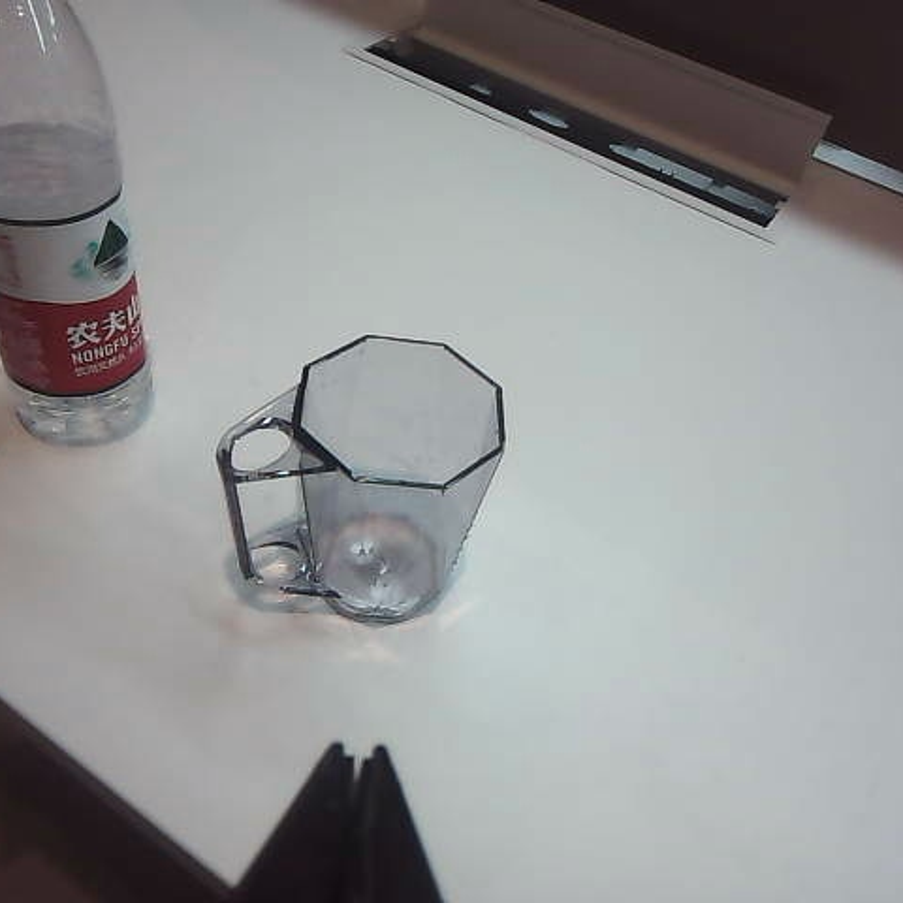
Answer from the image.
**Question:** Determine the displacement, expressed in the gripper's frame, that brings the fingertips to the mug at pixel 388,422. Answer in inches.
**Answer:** left by 0.7 in; down by 3.7 in; forward by 9.7 in

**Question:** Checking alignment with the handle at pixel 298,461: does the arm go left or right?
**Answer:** left

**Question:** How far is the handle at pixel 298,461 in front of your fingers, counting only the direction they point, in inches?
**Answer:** 7.4 in

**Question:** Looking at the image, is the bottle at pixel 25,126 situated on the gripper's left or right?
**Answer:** left

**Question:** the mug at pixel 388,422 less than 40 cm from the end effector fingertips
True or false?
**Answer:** true

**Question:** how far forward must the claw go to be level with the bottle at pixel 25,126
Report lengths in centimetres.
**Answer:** 25.1 cm

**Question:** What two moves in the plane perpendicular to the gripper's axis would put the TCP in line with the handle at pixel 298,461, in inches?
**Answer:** left by 1.7 in; down by 3.1 in

